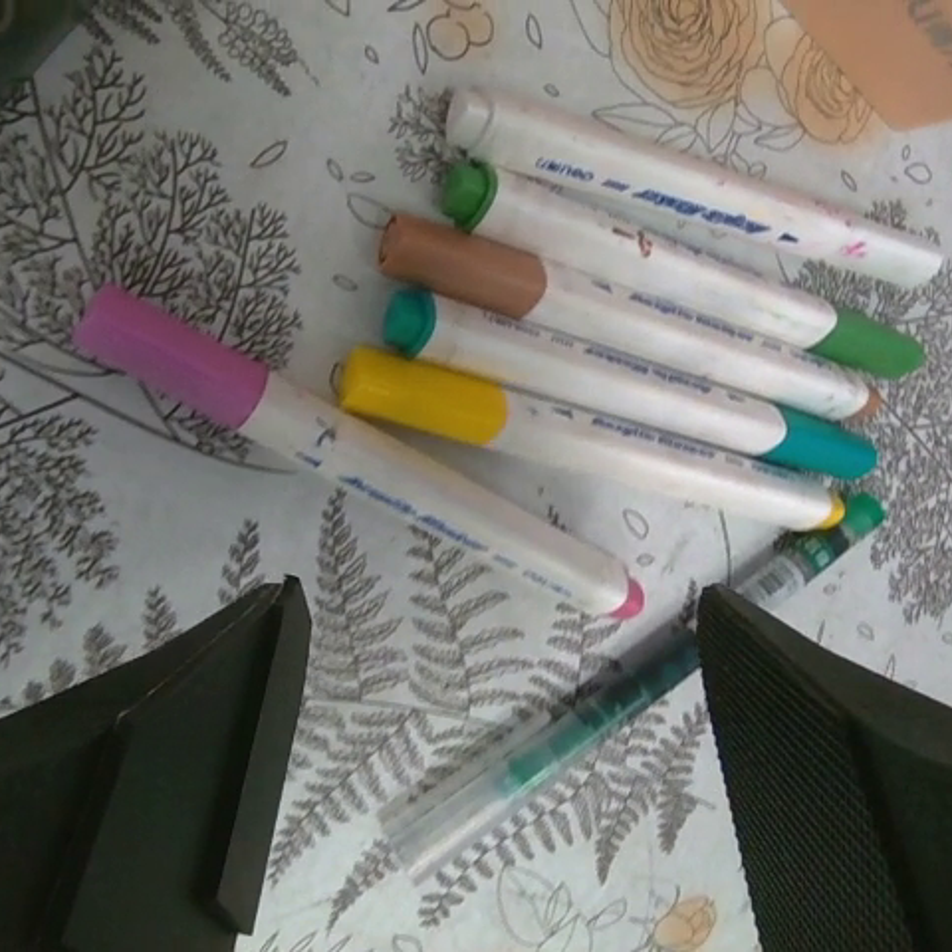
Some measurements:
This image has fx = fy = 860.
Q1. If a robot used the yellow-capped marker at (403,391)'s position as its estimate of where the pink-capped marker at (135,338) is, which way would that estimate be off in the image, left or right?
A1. right

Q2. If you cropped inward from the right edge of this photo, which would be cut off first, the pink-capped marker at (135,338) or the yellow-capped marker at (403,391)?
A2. the yellow-capped marker

